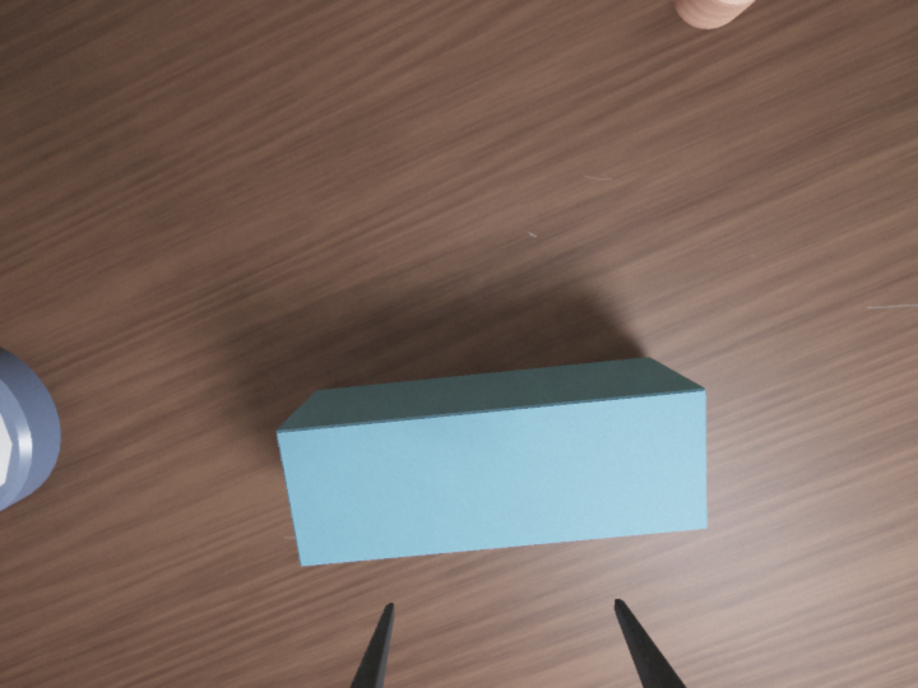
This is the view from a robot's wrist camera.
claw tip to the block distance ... 5.6cm.
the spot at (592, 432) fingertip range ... 7.2cm.
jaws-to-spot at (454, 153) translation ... 1.6cm left / 14.3cm up / 11.0cm forward.
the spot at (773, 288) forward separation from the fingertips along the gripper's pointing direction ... 11.0cm.
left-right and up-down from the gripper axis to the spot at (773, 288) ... 13.5cm right / 8.3cm up.
